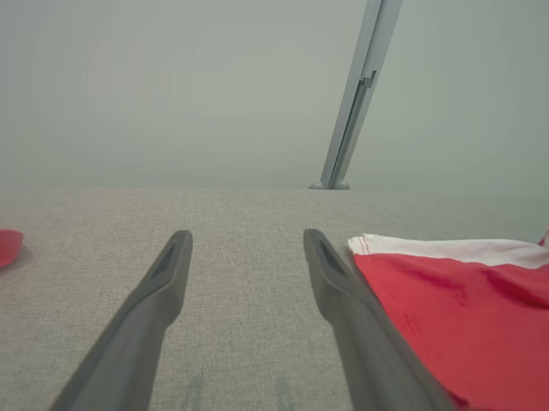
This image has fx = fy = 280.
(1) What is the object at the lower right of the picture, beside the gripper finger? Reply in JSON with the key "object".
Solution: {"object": "red and white cloth"}
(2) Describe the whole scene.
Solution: Two grey gripper fingers reach in from the bottom over a flat, speckled grey surface. A red cloth with a white band lies on the right, and part of a red item shows at the left edge. Behind the surface is a plain pale wall or panel with a slanted grey metal post in front of it.
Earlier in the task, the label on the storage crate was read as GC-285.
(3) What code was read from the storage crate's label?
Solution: The label on the storage crate read GC-285.
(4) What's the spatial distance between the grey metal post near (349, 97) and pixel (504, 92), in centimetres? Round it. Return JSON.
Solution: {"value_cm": 41}
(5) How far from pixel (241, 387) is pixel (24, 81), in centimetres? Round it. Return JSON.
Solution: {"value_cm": 62}
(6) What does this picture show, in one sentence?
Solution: It shows a gripper's two grey fingers above a grey surface with a red and white cloth on the right and a metal post at the back.
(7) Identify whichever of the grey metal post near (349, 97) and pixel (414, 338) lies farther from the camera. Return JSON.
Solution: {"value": "grey metal post near (349, 97)"}
